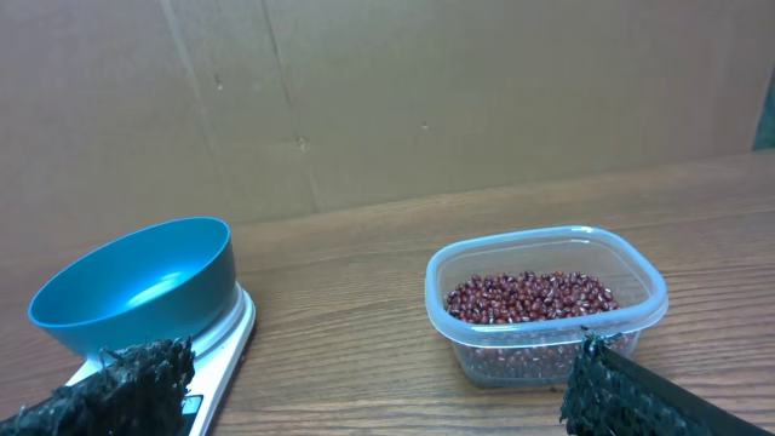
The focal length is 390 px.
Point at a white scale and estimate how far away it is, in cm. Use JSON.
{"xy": [219, 344], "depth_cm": 35.2}
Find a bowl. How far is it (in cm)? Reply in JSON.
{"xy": [512, 355], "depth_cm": 25.6}
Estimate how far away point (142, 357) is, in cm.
7.8
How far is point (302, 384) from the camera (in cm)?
32.7
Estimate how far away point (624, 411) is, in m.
0.077
